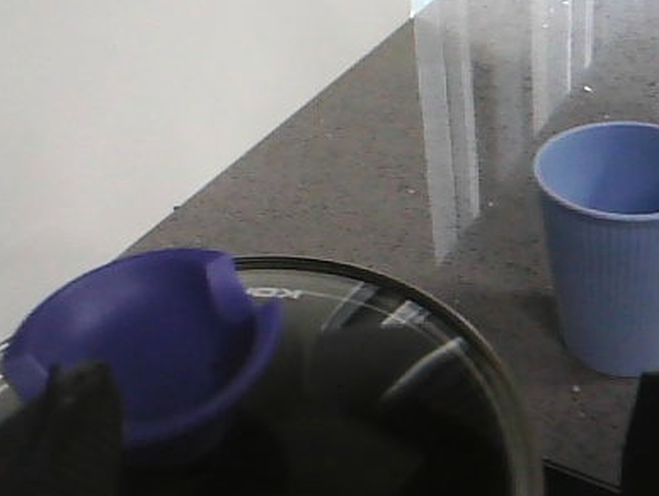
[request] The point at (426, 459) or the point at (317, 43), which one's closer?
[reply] The point at (426, 459).
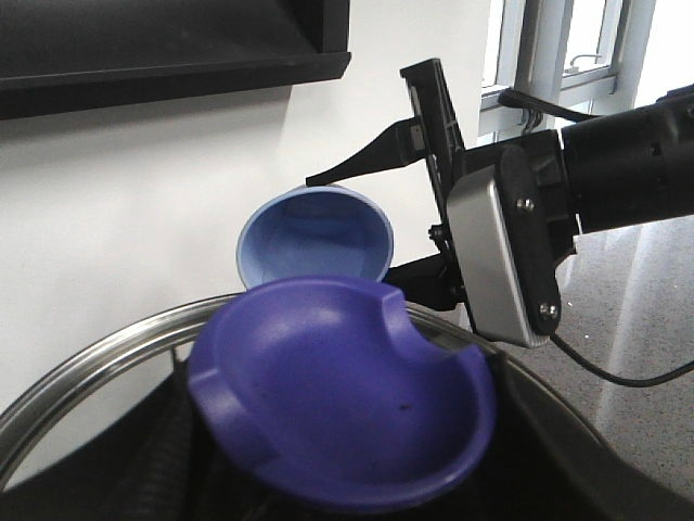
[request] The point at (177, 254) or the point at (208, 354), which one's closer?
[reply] The point at (208, 354).
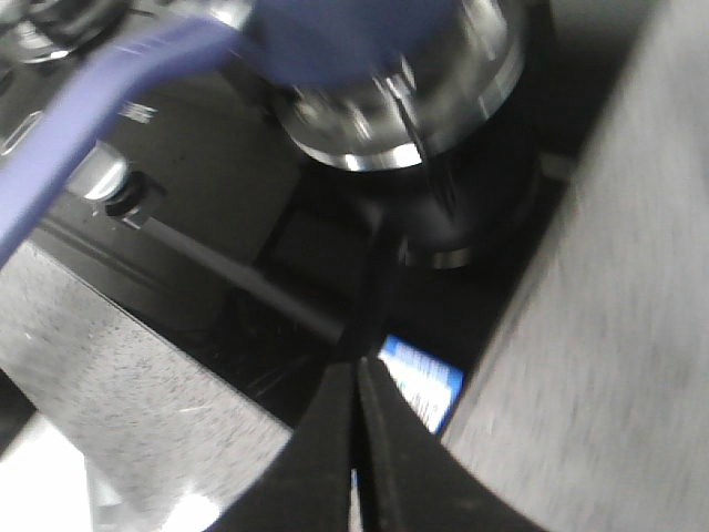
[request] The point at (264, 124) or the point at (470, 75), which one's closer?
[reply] The point at (470, 75).
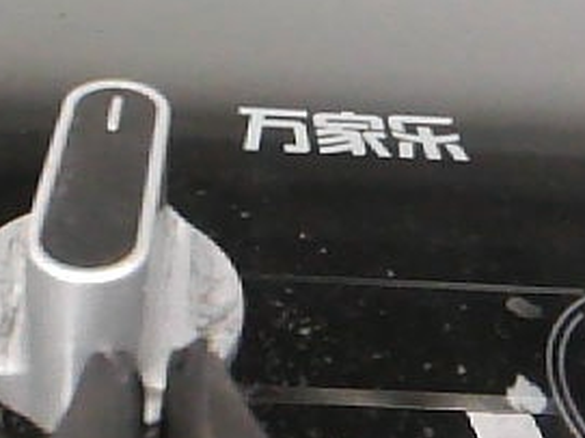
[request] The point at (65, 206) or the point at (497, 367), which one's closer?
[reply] The point at (65, 206).
